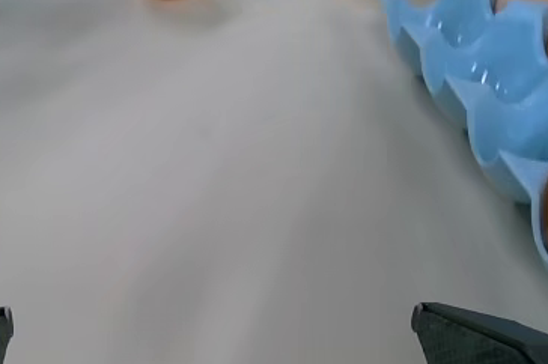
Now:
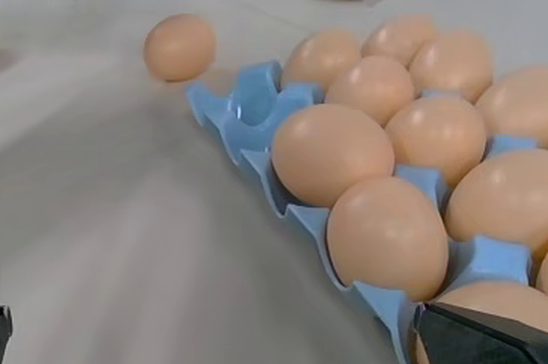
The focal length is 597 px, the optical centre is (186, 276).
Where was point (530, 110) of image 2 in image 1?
out of view
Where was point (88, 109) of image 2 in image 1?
[260, 7]
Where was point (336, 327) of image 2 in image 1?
[531, 303]
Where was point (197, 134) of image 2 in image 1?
[384, 50]
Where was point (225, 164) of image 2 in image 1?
[414, 90]
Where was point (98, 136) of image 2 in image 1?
[270, 40]
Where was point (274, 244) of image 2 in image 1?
[465, 193]
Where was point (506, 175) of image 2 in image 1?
out of view
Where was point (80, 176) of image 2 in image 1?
[247, 84]
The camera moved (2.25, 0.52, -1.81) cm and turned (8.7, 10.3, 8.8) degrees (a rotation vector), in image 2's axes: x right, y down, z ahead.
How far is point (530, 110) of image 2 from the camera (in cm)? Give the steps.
Match in image 1: out of view, so can't triangulate
Depth by eye ≈ 25.5 cm
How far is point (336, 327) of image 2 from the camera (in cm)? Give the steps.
Match in image 1: (531, 303)
Lens distortion: small
Without the rotation = (531, 303) rotated by (-8.7, -10.3, -8.8) degrees = (410, 347)
Shift in x = 410 − 336 = 74 px
Pixels from centre = 410 − 186 = 224 px
Depth = (focal length × move right − pixels from centre × move ahead) ÷ shift = (597 × 2.25 − 224 × (-1.81)) ÷ 74 = (1343.25 − (-405.44)) ÷ 74 = 1748.69 ÷ 74 = 23.6 cm
